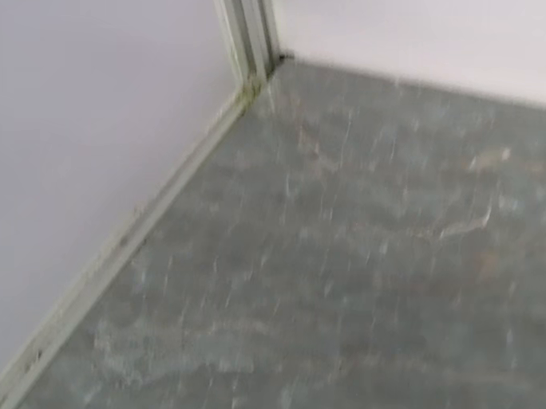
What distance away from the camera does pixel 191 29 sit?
1.491ft

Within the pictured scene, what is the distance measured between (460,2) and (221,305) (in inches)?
10.97

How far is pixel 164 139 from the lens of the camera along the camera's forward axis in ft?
1.458

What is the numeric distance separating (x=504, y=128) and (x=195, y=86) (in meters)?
0.256

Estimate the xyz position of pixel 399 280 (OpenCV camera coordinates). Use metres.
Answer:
(0.080, 0.043, 0.329)

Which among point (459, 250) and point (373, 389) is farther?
point (459, 250)

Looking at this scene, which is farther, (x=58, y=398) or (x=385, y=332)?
(x=58, y=398)

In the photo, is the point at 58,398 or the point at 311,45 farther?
the point at 311,45

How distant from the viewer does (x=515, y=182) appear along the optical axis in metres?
0.359

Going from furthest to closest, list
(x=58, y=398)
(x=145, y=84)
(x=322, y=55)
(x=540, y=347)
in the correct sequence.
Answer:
(x=322, y=55) > (x=145, y=84) > (x=58, y=398) > (x=540, y=347)

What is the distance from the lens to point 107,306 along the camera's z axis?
0.363m

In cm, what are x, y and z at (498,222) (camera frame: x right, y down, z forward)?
(15.2, 1.2, 34.1)

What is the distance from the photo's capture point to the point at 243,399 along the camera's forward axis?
0.305 meters

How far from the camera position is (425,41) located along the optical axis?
43.5cm

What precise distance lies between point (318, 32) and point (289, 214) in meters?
0.188

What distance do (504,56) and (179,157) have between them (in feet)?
0.914

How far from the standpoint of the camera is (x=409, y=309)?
1.034 ft

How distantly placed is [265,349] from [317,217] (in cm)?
9.3

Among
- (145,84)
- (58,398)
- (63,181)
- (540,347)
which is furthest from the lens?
(145,84)

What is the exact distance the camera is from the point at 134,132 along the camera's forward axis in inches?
16.39

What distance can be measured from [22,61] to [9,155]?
0.050 m

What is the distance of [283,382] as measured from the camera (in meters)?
0.306

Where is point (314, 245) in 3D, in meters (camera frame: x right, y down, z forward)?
(0.030, 0.025, 0.359)
